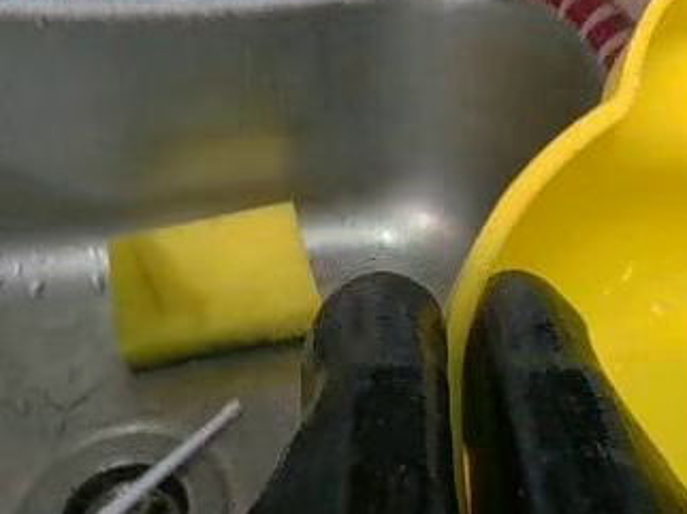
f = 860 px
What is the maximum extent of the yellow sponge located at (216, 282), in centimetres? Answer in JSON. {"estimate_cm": 8.9}
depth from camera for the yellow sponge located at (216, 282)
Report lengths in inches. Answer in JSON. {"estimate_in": 15.3}
